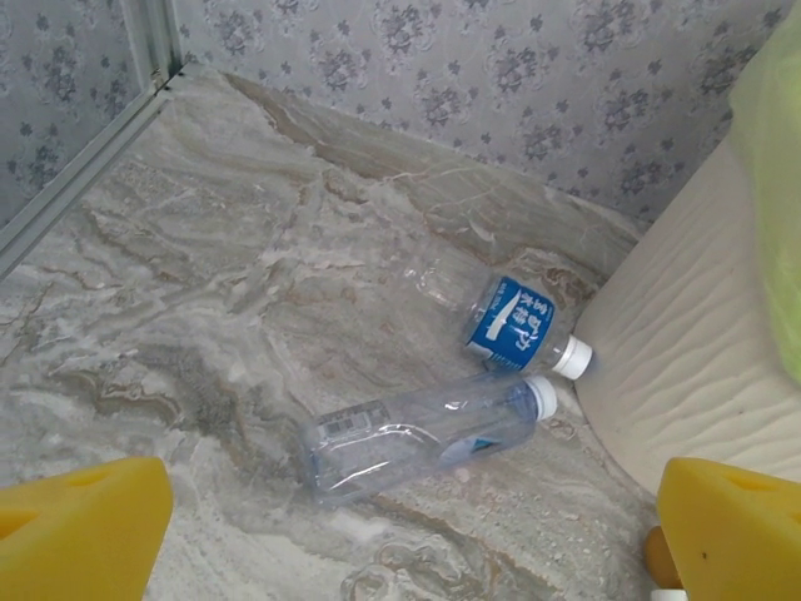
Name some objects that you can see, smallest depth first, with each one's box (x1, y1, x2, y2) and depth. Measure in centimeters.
- white trash can: [576, 140, 801, 493]; 28.9 cm
- clear plastic bottle: [302, 372, 557, 505]; 29.4 cm
- clear plastic bottle: [403, 240, 592, 379]; 35.8 cm

